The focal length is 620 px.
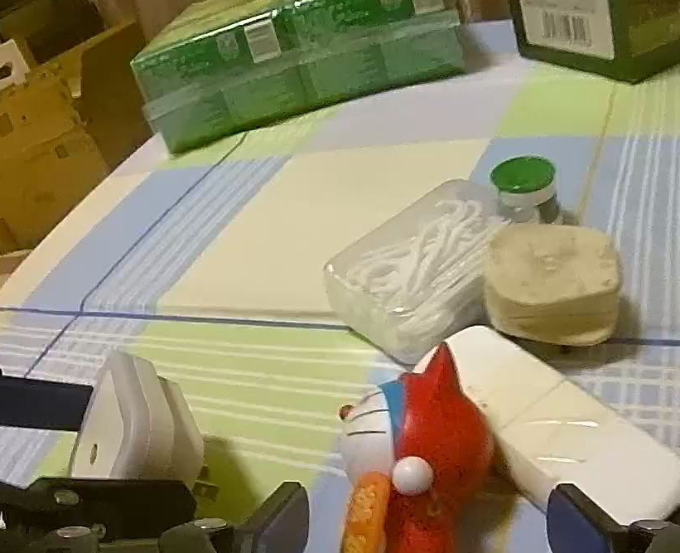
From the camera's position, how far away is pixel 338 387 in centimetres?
24.8

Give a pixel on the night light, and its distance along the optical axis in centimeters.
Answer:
[129,428], 17.9 centimeters

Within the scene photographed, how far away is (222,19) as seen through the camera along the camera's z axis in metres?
0.495

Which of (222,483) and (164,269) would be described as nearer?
(222,483)

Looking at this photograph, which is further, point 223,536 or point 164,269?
point 164,269

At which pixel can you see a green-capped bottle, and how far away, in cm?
(522, 181), 27.2 cm

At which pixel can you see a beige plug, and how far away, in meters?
(549, 279), 0.207 meters

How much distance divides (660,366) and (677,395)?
15 mm

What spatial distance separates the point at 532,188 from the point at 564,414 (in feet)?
0.393

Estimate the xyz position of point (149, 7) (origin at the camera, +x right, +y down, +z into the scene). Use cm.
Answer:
(-58.1, -79.9, 166.7)

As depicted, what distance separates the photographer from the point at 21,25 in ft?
5.147

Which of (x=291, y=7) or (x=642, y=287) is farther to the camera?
(x=291, y=7)

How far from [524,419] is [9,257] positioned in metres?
1.350

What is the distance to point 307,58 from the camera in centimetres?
48.0

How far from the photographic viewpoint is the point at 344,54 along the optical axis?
47.8cm

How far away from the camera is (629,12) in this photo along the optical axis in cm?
36.7

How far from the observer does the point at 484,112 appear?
417 mm

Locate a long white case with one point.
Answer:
[585,437]

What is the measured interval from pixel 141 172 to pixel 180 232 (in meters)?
0.160

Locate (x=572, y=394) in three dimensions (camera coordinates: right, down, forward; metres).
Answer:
(0.074, 0.037, 0.187)

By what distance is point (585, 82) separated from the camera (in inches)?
16.51
